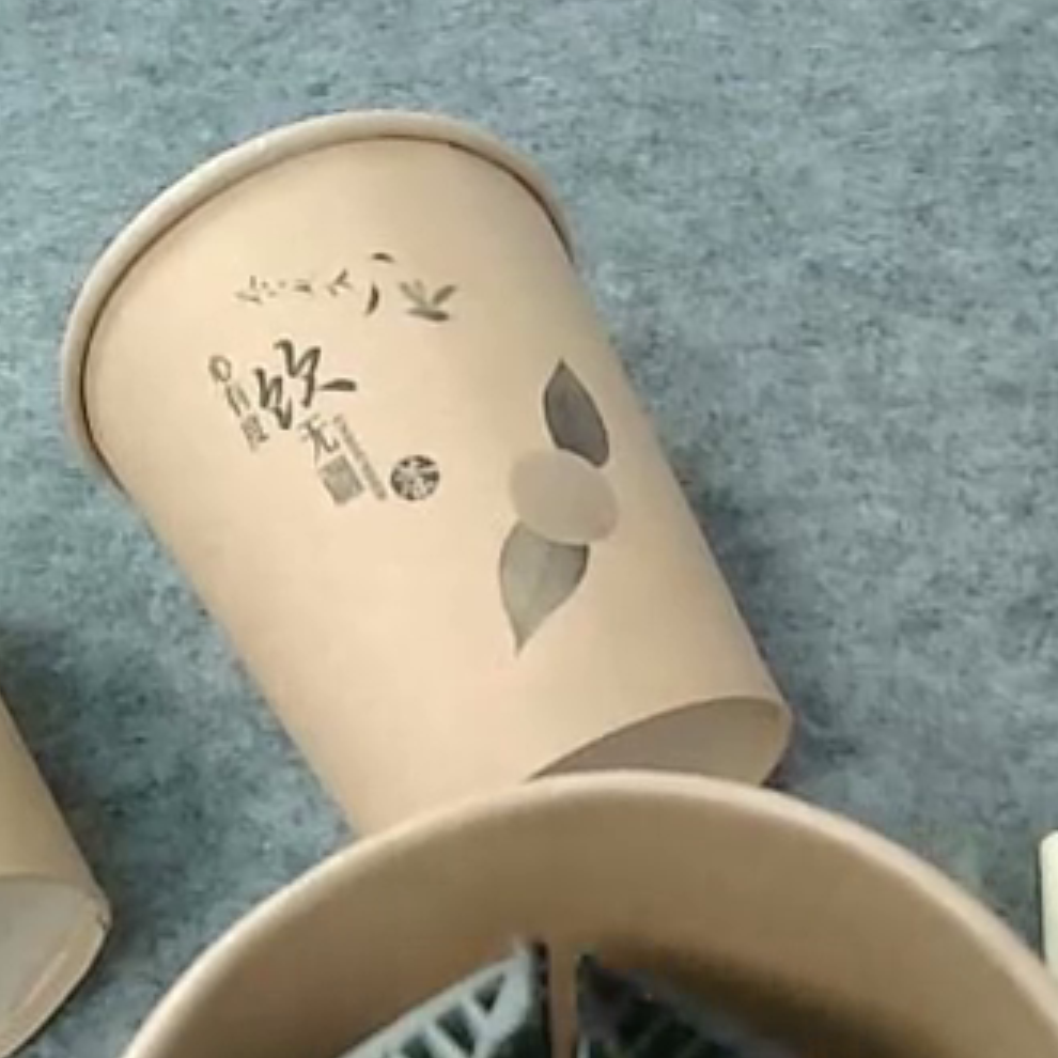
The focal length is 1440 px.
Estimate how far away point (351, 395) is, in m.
0.17
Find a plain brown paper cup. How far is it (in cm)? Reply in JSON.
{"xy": [344, 376], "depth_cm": 16.8}
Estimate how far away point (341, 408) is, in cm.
16.7
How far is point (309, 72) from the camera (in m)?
0.30
